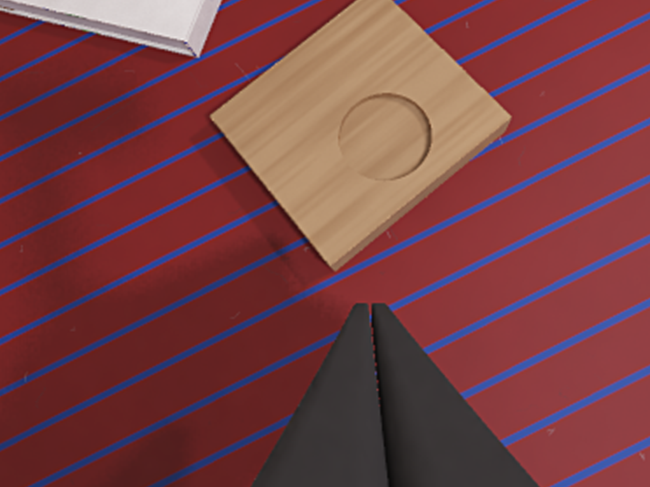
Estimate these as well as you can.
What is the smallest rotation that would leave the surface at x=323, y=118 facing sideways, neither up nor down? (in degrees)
90

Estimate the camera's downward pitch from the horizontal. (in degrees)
77

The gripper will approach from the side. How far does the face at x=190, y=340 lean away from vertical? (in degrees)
90

